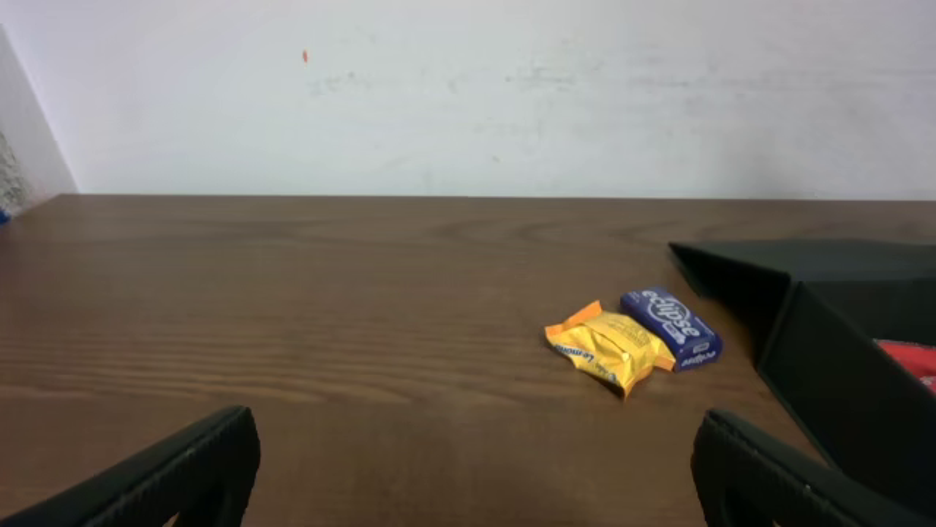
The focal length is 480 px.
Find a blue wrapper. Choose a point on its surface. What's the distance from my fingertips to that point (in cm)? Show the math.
Where the fingertips would meet: pixel (466, 432), depth ≈ 9.5 cm
Blue wrapper: pixel (651, 306), depth ≈ 37.0 cm
Forward = object depth - fingertip depth = 37.0 - 9.5 = 27.5 cm
Right of the fingertips ≈ 14.1 cm
Down from the fingertips ≈ -0.1 cm
Total distance = √(forward² + right² + down²) = √(27.5² + 14.1² + (-0.1)²) = 30.9 cm
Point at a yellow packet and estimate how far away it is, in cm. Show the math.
Pixel: (606, 343)
Edges: (593, 376), (627, 316)
Apparent size = √((627 - 593)² + (376 - 316)²) = 69 px
True size ≈ 5.2 cm
Distance = focal length × true size / apparent size = 480 × 5.2 / 69 = 36.2 cm
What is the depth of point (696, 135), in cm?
57.2
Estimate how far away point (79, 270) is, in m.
0.46
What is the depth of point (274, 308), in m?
0.41
